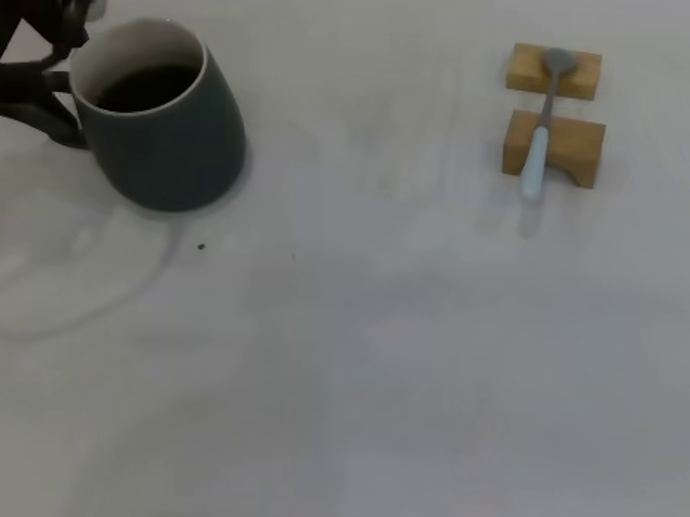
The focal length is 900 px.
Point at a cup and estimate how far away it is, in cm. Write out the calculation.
Location: (171, 155)
Edges: (91, 150), (225, 83)
Size in pixels = sqrt((225 - 91)^2 + (150 - 83)^2) = 150 px
Real size ≈ 8.9 cm
Distance from the camera = focal length * real size / size in pixels = 900 * 8.9 / 150 = 53.4 cm
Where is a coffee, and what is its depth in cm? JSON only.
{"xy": [152, 88], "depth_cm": 56.5}
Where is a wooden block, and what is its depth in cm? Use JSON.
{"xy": [528, 75], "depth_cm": 60.5}
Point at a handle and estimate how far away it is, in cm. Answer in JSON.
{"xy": [531, 177], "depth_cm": 53.2}
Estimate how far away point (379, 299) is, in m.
0.539
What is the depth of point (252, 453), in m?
0.495
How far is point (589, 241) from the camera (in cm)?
55.4
